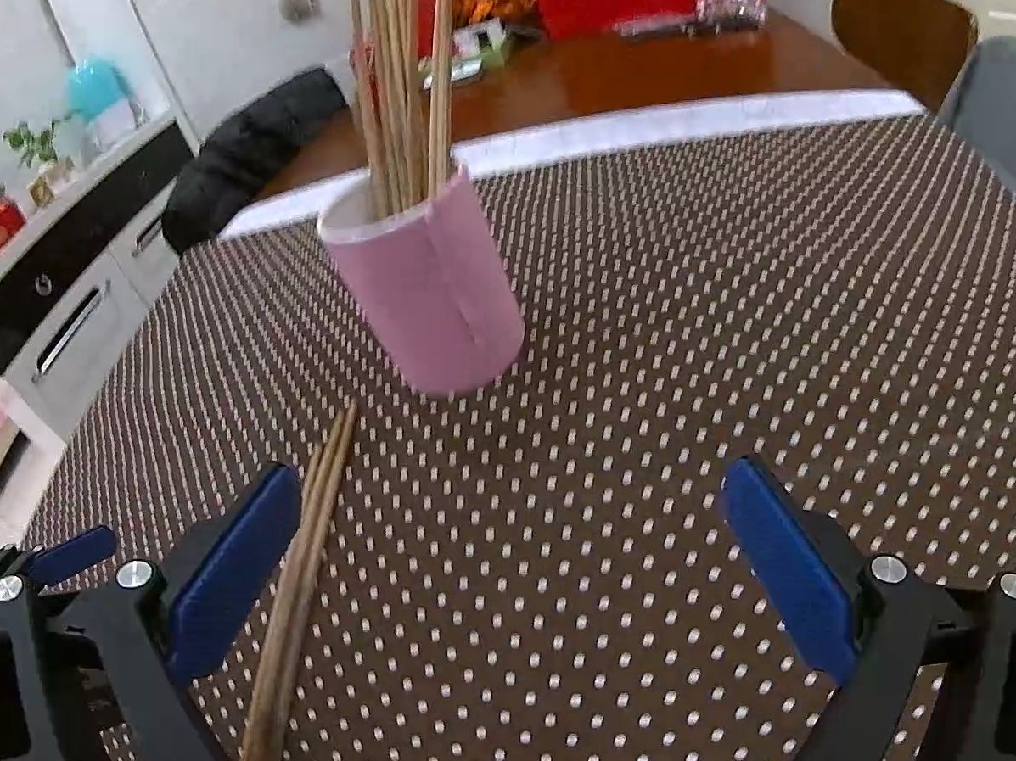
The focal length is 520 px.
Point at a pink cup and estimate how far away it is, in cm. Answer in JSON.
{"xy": [427, 278], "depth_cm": 23.7}
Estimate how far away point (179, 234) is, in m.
0.674
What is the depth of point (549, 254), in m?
0.352
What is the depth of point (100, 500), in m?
0.296
